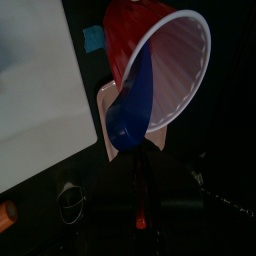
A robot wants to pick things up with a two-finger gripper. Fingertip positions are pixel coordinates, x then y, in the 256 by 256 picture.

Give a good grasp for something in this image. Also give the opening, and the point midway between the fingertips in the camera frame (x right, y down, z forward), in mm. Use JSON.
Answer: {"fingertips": [[51, 201], [90, 199]], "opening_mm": 86, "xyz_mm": [-117, 112, 324]}

